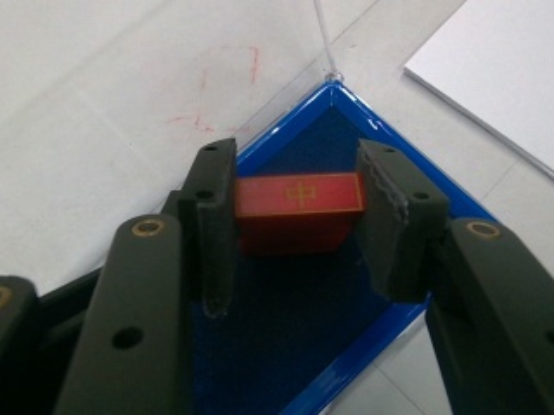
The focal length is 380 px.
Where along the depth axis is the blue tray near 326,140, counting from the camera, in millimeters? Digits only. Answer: 141
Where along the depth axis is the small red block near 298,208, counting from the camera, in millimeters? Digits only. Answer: 101
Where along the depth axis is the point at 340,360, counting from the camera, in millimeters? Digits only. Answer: 118
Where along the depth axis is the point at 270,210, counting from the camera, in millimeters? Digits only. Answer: 100
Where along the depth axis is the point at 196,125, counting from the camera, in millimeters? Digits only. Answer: 163
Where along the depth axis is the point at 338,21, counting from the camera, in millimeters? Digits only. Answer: 173
